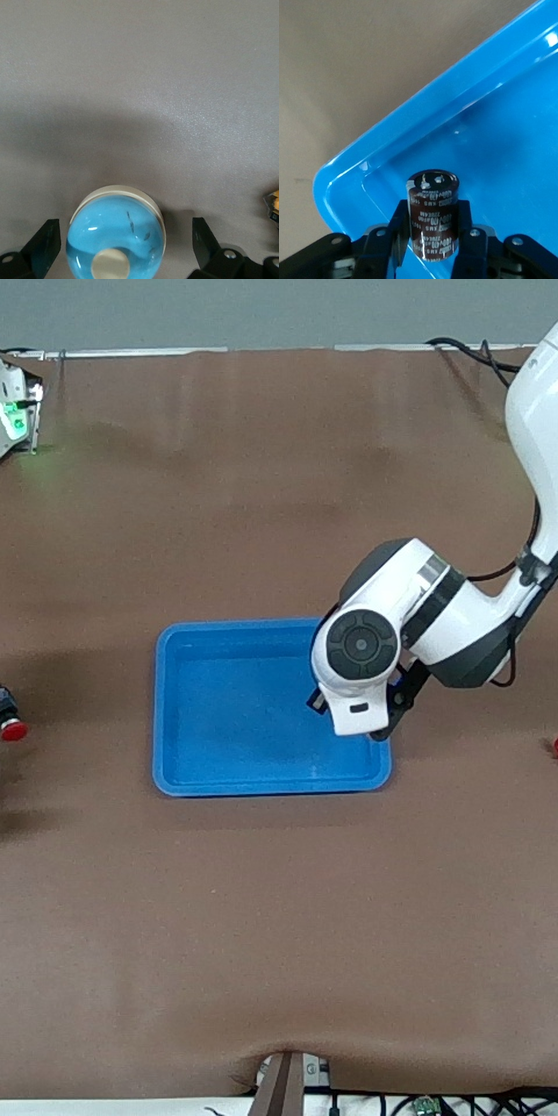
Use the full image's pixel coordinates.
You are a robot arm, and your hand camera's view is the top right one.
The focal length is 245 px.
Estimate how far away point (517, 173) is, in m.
0.157
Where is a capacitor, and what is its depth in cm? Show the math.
Position in the image: (432, 214)
Edges: (432, 169), (432, 261)
Apparent span = 261 - 169 = 92 px
Actual span ≈ 5.2 cm
Depth = focal length × actual span / apparent span = 245 × 5.2 / 92 = 13.8 cm
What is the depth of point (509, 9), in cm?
13.3
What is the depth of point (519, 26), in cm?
10.2
